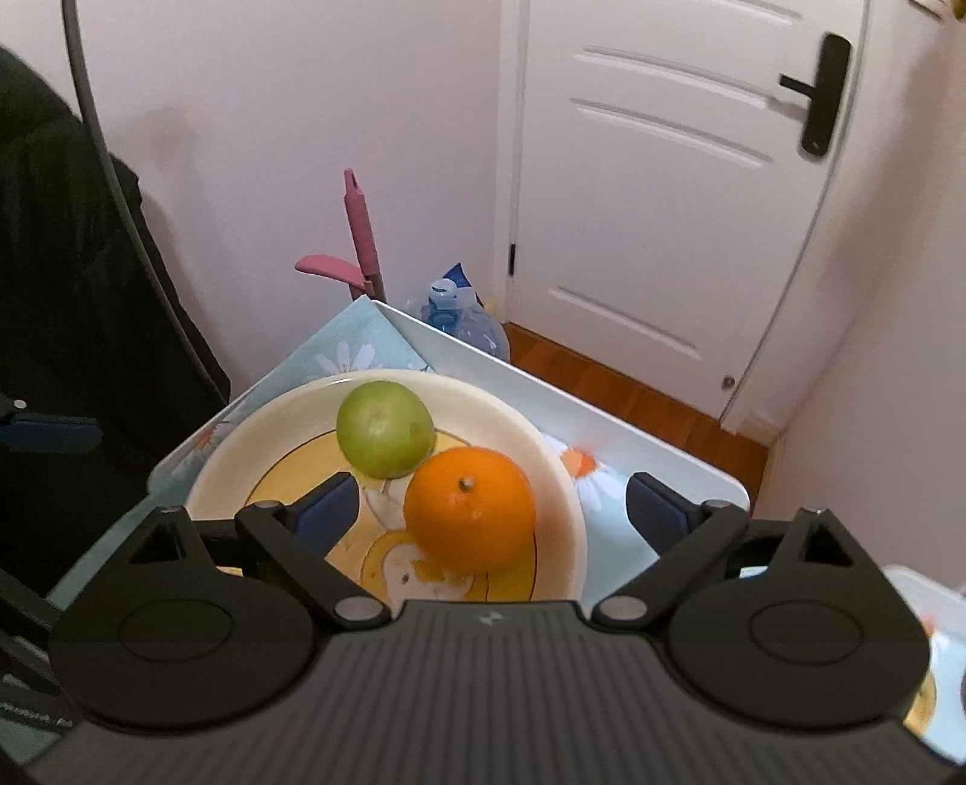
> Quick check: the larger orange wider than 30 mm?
Yes
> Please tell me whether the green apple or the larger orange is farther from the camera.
The green apple
